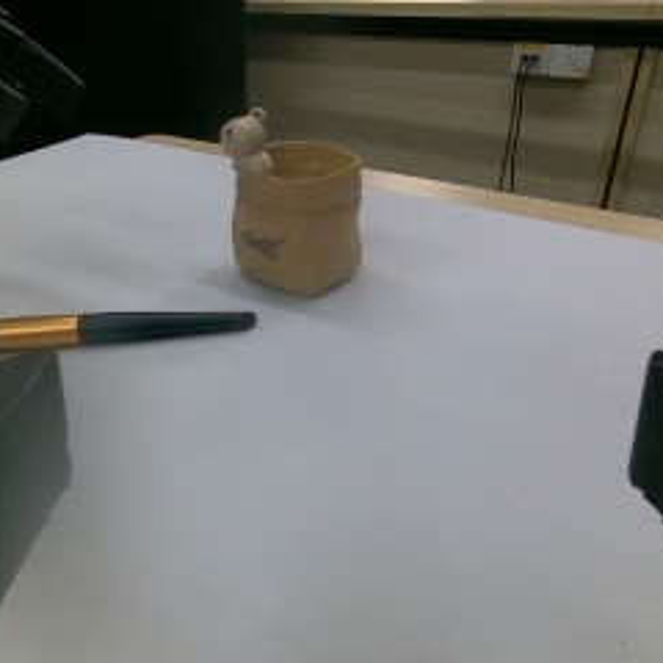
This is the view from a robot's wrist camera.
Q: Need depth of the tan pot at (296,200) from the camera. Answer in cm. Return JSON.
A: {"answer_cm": 33.8}
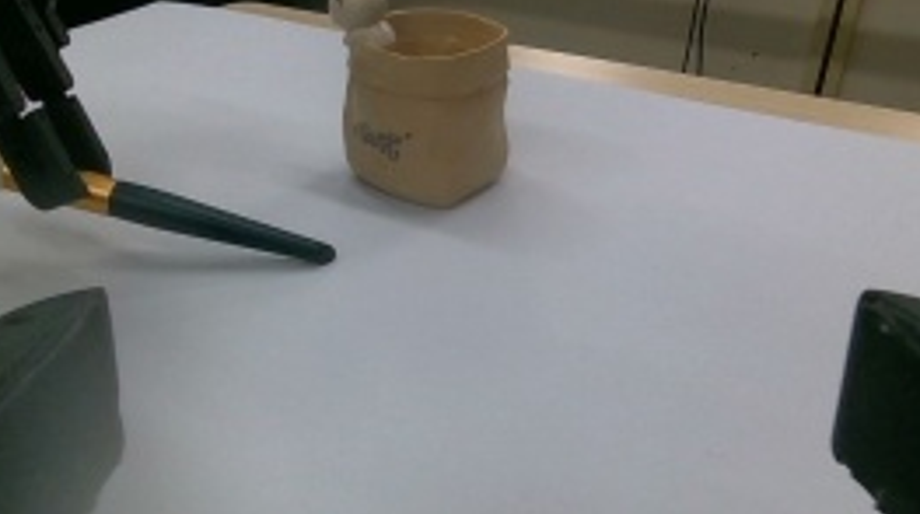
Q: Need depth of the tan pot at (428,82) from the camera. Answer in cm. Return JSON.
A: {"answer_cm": 33.4}
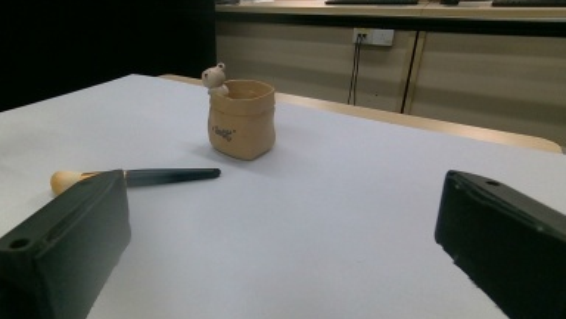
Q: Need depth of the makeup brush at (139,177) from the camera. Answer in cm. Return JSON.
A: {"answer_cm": 33.3}
